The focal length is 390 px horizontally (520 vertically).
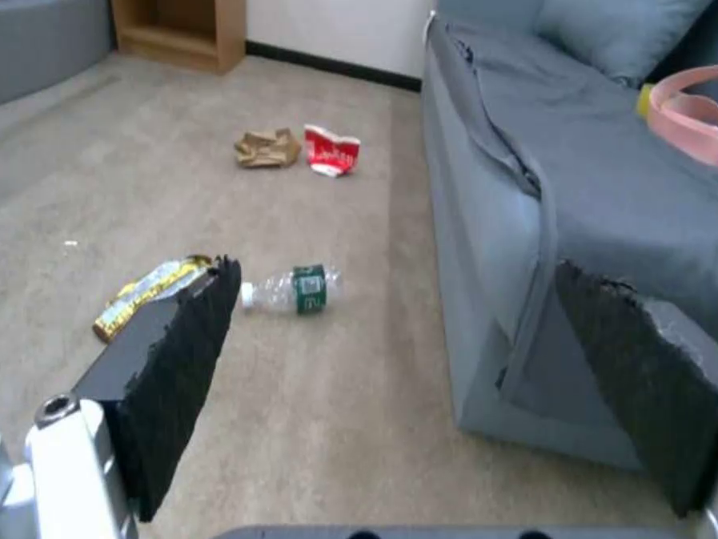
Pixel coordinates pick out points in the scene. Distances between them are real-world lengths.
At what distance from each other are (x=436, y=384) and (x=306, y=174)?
631 mm

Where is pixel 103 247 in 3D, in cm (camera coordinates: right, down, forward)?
(-50.1, -3.2, 77.2)

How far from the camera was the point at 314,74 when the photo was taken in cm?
177.8

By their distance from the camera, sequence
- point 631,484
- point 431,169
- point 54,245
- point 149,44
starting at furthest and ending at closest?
point 149,44 → point 431,169 → point 54,245 → point 631,484

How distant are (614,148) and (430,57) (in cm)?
78.8

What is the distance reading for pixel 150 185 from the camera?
0.946m

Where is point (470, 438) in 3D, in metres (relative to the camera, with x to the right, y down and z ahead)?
(0.177, 0.201, 0.608)

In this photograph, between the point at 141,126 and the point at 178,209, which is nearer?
the point at 178,209

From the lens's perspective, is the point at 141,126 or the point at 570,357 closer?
the point at 570,357

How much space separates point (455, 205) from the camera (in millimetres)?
711

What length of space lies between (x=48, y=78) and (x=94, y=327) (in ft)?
3.110

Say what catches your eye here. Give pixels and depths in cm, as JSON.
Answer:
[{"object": "bottle", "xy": [292, 290], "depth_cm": 71.2}]

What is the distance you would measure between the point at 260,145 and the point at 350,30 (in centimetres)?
91.2

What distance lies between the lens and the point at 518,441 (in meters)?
0.608

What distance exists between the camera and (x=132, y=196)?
90.3cm

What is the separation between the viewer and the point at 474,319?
22.39 inches

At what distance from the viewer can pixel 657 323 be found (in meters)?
0.085

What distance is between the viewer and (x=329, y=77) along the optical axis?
1778mm
